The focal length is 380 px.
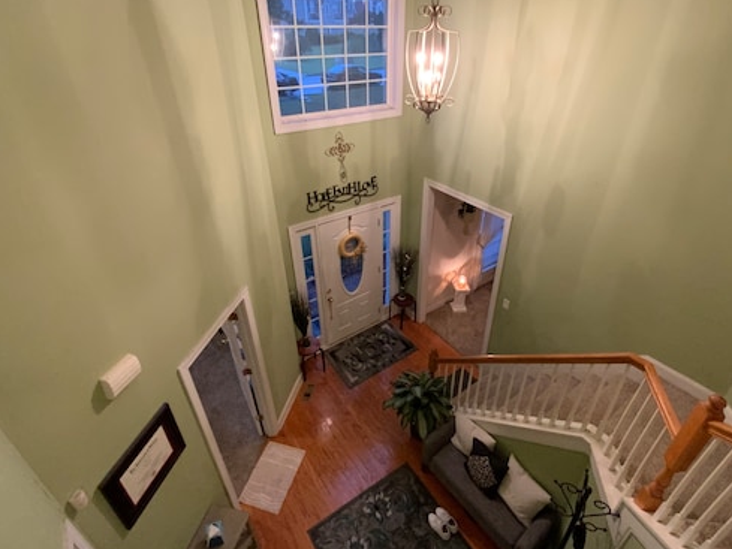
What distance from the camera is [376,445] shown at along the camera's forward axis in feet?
15.5

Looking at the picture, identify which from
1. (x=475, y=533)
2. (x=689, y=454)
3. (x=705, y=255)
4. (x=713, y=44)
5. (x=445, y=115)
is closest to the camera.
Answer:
(x=689, y=454)

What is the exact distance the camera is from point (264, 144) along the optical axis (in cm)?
413

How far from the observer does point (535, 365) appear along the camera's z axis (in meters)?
3.64

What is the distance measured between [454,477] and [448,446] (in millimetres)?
325

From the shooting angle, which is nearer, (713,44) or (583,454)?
(713,44)

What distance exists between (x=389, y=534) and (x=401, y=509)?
10.4 inches

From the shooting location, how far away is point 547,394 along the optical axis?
10.3ft

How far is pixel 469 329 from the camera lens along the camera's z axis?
6.36m

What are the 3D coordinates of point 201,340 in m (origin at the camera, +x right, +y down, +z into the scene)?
(-1.29, 0.51, 3.15)

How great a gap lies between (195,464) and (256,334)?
1242 mm

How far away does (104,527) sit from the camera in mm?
2369

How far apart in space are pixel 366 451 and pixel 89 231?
378cm

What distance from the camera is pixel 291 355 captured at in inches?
200

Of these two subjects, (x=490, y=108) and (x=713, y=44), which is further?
(x=490, y=108)

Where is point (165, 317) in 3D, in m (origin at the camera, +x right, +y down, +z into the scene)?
(-1.35, 0.28, 2.71)

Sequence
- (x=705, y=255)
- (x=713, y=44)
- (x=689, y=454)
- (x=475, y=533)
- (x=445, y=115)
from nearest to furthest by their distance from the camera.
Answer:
(x=689, y=454)
(x=713, y=44)
(x=705, y=255)
(x=475, y=533)
(x=445, y=115)

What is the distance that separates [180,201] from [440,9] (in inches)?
90.6

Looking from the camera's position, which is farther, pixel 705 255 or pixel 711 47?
pixel 705 255

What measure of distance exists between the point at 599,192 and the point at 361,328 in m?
4.11

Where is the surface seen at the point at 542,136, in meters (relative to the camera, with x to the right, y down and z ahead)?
(1.78, -1.39, 3.61)

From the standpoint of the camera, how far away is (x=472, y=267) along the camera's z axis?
6941mm

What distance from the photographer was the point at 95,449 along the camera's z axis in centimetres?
226
